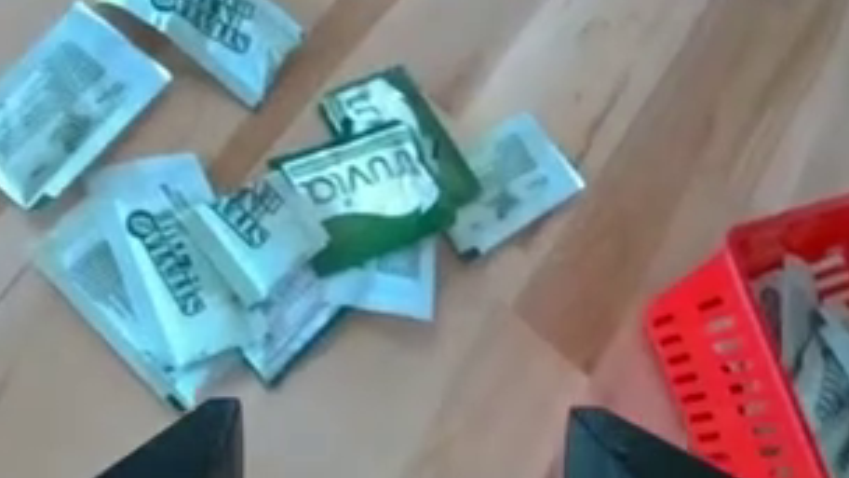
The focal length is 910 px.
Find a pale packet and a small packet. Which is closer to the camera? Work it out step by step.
Pale packet: at (532, 180), depth: about 32.5 cm
Small packet: at (85, 82), depth: about 26.5 cm
Depths: 26.5 < 32.5
Answer: small packet
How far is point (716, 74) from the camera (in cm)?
38.5
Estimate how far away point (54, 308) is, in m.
0.245
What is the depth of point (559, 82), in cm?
34.5
